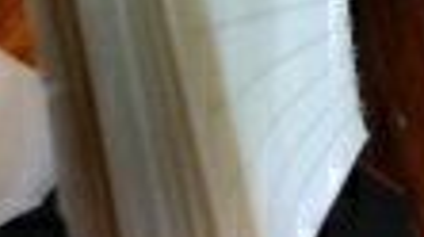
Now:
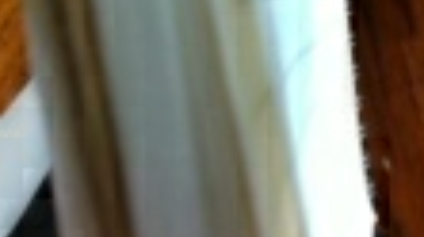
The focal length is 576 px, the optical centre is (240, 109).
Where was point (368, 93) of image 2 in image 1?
[385, 52]
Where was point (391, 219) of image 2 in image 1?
[405, 177]
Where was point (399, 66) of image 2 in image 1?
[411, 19]
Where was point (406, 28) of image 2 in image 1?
out of view
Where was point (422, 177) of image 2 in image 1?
out of view
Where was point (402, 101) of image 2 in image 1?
[414, 53]
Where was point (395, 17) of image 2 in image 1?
out of view
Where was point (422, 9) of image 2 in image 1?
out of view
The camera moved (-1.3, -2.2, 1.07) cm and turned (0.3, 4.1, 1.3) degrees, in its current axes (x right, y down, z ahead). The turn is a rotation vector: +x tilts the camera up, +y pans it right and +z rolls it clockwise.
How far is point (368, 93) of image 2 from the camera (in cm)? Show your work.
In image 1: (385, 52)
Lens distortion: small
With the camera's turn undone = (385, 52) rotated by (-0.3, -4.1, -1.3) degrees = (341, 53)
Parallax in y = 53 - 93 = -40 px
Pixels from centre = 53 - 109 = -56 px
Depth = (focal length · move down - pixels from centre · move ahead) / parallax = (576 · (-2.2) - (-56) · 1.07) / (-40) = (-1267.2 - (-59.92)) / (-40) = -1207.28 / (-40) = 30.2 cm
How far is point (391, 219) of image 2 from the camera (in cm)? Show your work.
In image 1: (405, 177)
Lens distortion: small
With the camera's turn undone = (405, 177) rotated by (-0.3, -4.1, -1.3) degrees = (363, 176)
Parallax in y = 176 - 219 = -43 px
Pixels from centre = 176 - 109 = 67 px
Depth = (focal length · move down - pixels from centre · move ahead) / parallax = (576 · (-2.2) - 67 · 1.07) / (-43) = (-1267.2 - 71.69) / (-43) = -1338.89 / (-43) = 31.1 cm
